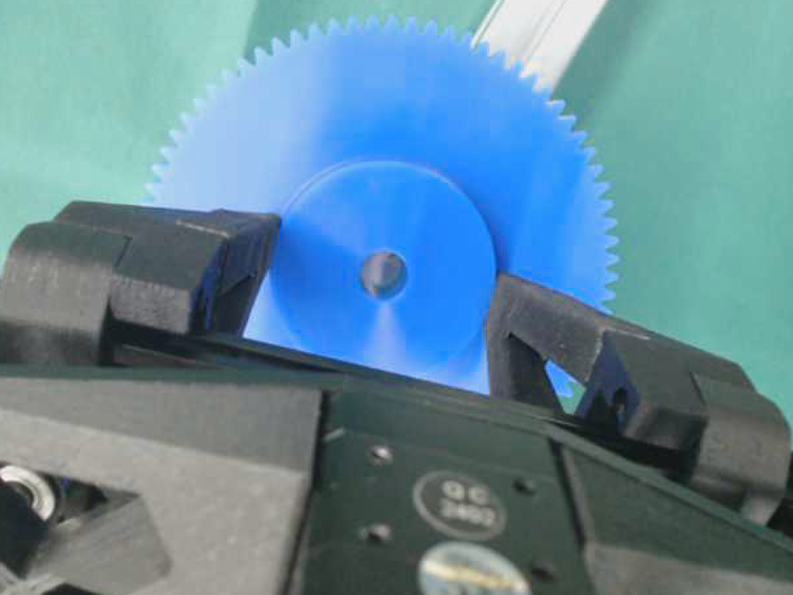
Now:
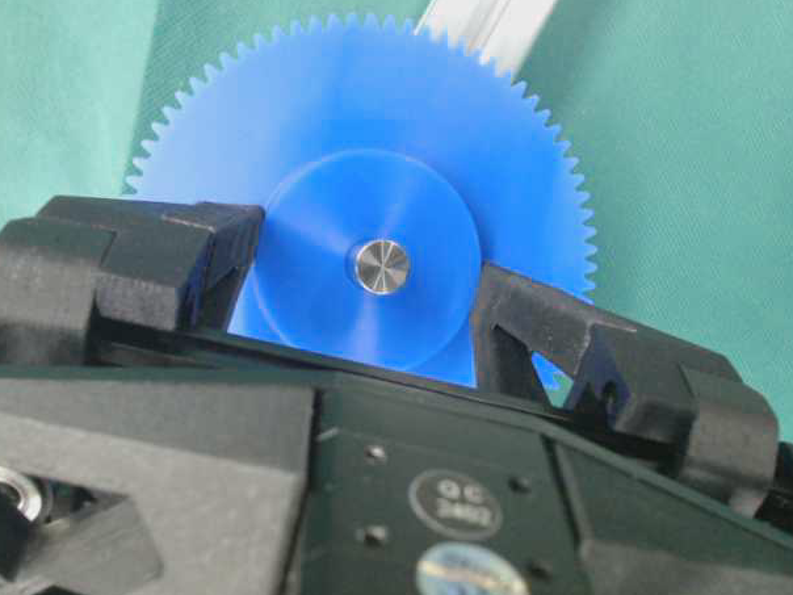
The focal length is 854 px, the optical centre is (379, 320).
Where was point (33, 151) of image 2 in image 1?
[134, 130]
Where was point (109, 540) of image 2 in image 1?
moved
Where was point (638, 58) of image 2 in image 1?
[660, 69]
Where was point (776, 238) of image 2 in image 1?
[772, 230]
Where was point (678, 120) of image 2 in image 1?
[691, 124]
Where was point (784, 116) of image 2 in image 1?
[783, 124]
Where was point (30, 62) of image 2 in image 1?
[136, 52]
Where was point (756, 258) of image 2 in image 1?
[754, 246]
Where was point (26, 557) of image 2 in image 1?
moved
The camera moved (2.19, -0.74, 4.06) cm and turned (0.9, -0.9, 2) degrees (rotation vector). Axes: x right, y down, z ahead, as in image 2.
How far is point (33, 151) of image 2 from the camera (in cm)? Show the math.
In image 1: (134, 130)
Lens distortion: small
Corrected for the turn = (134, 130) rotated by (-0.9, 0.9, -2) degrees = (143, 153)
Shift in x = 143 - 33 = 110 px
Pixels from centre = 143 - 379 = -236 px
Depth = (focal length * move right - pixels from centre * move ahead) / shift = (854 * 2.19 - (-236) * 4.06) / 110 = (1870.26 - (-958.16)) / 110 = 2828.42 / 110 = 25.7 cm
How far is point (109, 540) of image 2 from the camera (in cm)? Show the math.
In image 1: it moved, so can't triangulate
Depth by eye: about 9.3 cm
